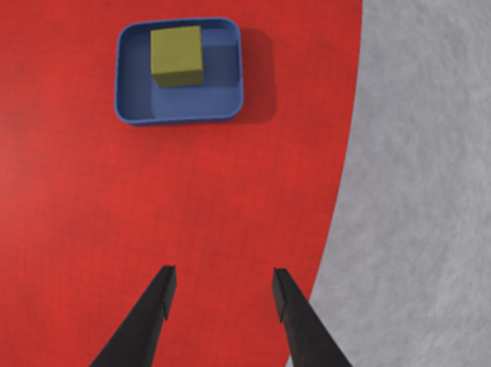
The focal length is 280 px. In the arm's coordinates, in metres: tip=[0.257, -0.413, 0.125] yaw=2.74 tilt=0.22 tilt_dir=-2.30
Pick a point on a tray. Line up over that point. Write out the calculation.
Tray: pixel (179, 99)
Going straight down, the gripper lands at: (216, 230)
Offset right in the picture ≈ -0.042 m
Offset up in the picture ≈ 0.132 m
Picture right, in the arm's axes = (cos(yaw), sin(yaw)) = (cos(2.74), sin(2.74)) = (-0.920, 0.391)
Picture up, in the arm's axes = (-sin(yaw), cos(yaw)) = (-0.391, -0.920)
Move = offset right × picture right + offset up × picture up = -0.042 × (-0.920, 0.391) + 0.132 × (-0.391, -0.920) = (-0.013, -0.138) m
Goal = tip + move = (0.257, -0.413) + (-0.013, -0.138) = (0.244, -0.551) m
Length of the move = √((-0.013)² + (-0.138)²) = 0.139 m
Already lined up (within 0.02 m)? 0.139 ≥ 0.02, so no
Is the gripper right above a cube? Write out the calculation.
Cube: pixel (177, 56)
Going straight down, the gripper lands at: (216, 230)
Offset right in the picture ≈ -0.041 m
Offset up in the picture ≈ 0.160 m
Picture right, in the arm's axes = (cos(yaw), sin(yaw)) = (cos(2.74), sin(2.74)) = (-0.920, 0.391)
Picture up, in the arm's axes = (-sin(yaw), cos(yaw)) = (-0.391, -0.920)
Move = offset right × picture right + offset up × picture up = -0.041 × (-0.920, 0.391) + 0.160 × (-0.391, -0.920) = (-0.025, -0.163) m
Goal = tip + move = (0.257, -0.413) + (-0.025, -0.163) = (0.232, -0.576) m
Length of the move = √((-0.025)² + (-0.163)²) = 0.165 m
Lined up (within 0.02 m)? 0.165 ≥ 0.02, so no
